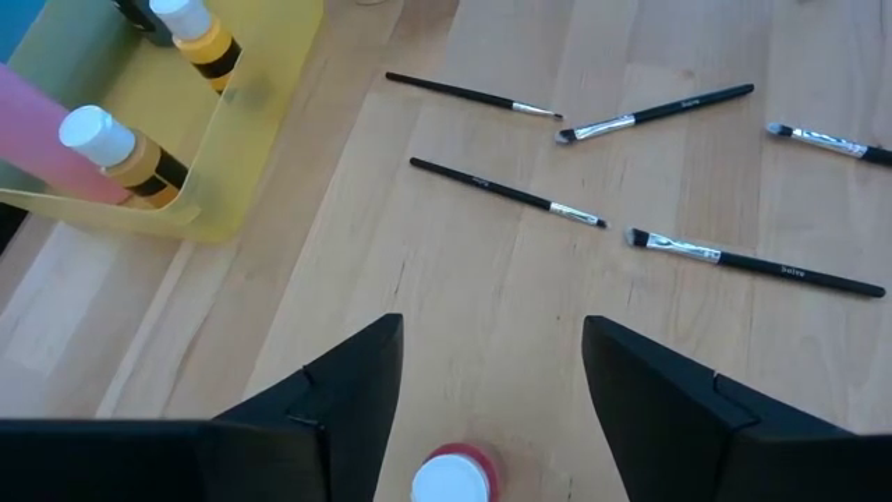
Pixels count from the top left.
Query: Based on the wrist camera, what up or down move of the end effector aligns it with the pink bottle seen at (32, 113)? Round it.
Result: 4 cm up.
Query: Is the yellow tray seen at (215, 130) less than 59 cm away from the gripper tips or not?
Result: Yes.
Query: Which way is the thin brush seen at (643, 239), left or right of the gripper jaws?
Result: Right.
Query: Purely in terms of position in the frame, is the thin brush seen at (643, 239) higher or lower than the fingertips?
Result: Higher.
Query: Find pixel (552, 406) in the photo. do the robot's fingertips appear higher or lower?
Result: Higher.
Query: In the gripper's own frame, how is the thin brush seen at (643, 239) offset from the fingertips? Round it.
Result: 11 cm right, then 3 cm down, then 17 cm forward.
